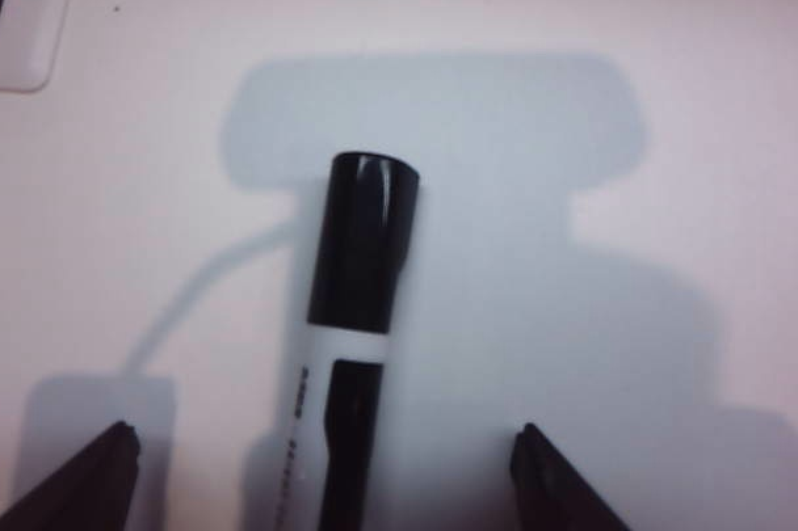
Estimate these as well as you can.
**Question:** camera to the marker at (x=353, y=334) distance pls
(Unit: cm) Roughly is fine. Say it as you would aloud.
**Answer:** Ten centimetres

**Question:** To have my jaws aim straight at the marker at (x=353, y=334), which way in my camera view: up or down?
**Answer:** Up

